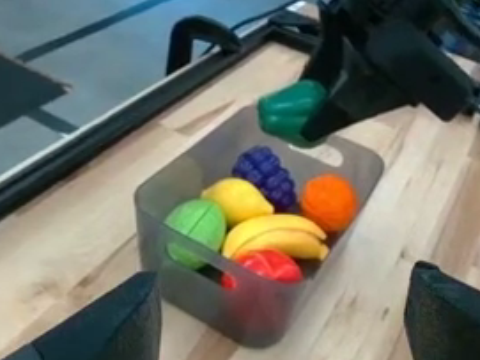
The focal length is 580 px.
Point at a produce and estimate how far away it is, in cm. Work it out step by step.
Position in the image: (231, 194)
Opposite edges: (221, 181), (252, 217)
Span in the image = √((252 − 221)² + (217 − 181)²) = 48 px
Actual span ≈ 4.2 cm
Distance = focal length × actual span ÷ span in the image = 580 × 4.2 ÷ 48 = 50.8 cm
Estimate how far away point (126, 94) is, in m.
2.328
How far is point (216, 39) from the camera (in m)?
0.761
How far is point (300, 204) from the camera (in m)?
0.527
